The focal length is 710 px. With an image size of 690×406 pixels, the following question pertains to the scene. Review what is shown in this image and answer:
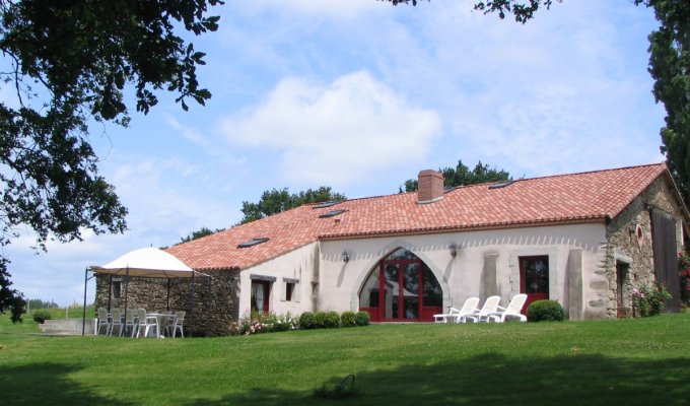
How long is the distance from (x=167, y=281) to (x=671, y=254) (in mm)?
16696

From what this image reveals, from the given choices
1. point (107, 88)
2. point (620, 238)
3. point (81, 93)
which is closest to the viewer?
point (107, 88)

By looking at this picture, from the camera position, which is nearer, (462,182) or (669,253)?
(669,253)

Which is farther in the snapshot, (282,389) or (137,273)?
(137,273)

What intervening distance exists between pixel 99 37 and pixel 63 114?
288 centimetres

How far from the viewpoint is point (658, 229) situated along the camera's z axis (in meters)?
22.6

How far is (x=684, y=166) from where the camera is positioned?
28.5 meters

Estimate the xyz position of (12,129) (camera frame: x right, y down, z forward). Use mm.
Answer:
(-4937, -1093, 10539)

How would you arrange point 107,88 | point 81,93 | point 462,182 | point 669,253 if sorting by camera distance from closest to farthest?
point 107,88 → point 81,93 → point 669,253 → point 462,182

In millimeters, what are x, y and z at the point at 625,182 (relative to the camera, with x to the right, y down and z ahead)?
(8541, -633, 21594)

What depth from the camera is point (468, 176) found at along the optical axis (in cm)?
4256

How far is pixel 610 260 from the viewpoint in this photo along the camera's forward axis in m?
18.8

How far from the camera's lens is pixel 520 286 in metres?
20.0

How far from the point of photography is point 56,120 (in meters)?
10.6

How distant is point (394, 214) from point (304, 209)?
20.5 ft

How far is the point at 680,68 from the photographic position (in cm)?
2745

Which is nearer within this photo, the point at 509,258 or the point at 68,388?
the point at 68,388

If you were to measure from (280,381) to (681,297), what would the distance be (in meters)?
18.9

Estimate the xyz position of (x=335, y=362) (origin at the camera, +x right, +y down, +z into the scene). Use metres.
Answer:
(-0.15, 2.50, 11.11)

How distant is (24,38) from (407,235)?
583 inches

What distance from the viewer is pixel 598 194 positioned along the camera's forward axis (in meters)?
20.6

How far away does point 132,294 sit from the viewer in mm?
24547

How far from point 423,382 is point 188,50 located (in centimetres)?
503
